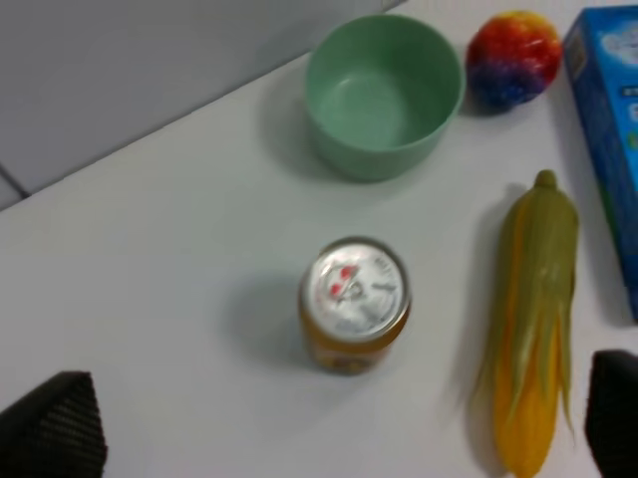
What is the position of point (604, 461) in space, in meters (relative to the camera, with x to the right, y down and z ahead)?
(0.053, 0.042, 0.116)

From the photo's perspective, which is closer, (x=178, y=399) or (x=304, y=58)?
(x=178, y=399)

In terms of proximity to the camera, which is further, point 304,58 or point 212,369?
point 304,58

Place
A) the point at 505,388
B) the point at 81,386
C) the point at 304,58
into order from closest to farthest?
the point at 81,386, the point at 505,388, the point at 304,58

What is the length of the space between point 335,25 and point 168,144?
0.168 metres

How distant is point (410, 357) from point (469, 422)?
53 mm

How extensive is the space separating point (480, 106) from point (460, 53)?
6.0 cm

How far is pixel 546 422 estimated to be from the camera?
34.5 centimetres

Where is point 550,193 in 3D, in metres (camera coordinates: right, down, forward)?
(0.151, -0.032, 0.407)

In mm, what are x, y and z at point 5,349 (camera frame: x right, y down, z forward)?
(-197, 67, 377)

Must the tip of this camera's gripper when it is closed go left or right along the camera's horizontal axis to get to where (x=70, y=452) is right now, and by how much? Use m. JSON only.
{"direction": "left", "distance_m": 0.049}

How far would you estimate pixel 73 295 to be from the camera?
0.393 m

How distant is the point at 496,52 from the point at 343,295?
0.223 meters

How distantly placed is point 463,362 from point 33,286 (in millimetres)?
282

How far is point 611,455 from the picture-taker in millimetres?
113

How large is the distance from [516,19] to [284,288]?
24.5 cm

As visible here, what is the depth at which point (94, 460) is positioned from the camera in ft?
0.391

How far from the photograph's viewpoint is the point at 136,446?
1.169ft

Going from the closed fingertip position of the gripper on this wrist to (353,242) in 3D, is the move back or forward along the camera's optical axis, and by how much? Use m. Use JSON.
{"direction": "forward", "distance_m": 0.208}

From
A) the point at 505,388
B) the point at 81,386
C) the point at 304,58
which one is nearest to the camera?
the point at 81,386

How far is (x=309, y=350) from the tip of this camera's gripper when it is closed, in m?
0.241

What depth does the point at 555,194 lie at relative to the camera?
0.406 m

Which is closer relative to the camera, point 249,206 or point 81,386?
point 81,386

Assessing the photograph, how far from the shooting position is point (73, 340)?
1.249 feet

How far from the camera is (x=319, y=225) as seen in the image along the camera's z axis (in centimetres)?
42.6

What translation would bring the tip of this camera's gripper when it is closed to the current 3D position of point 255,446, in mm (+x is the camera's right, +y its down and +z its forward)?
(-44, 91, 234)

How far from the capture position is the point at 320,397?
1.219ft
